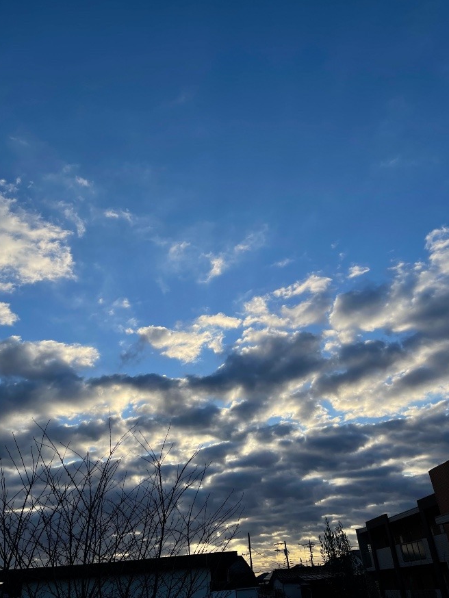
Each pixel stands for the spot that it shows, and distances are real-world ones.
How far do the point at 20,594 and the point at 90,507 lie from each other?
1391 millimetres

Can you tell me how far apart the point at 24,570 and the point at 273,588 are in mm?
76066

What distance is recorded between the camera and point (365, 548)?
4822cm

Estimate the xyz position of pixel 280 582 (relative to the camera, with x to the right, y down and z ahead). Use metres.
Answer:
(7.98, 40.19, 66.94)

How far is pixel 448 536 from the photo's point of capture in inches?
1152

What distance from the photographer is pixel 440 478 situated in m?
28.3

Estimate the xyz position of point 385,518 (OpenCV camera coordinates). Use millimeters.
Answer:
(14277, 19462, 41925)

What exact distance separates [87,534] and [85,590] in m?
0.55

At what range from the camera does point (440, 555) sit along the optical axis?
32258 mm

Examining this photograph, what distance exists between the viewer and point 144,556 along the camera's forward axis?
230 inches

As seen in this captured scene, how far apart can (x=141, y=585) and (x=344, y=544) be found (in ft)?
166

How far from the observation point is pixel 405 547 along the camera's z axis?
1508 inches

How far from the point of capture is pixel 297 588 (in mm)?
66893

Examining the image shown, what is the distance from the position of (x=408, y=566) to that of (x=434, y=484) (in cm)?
1429

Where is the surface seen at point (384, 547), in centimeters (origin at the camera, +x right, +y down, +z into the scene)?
(1481, 2310, 4389)

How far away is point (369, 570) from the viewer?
46.6 meters

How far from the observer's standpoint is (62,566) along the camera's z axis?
5.64m

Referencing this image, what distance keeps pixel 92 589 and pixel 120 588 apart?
383 mm
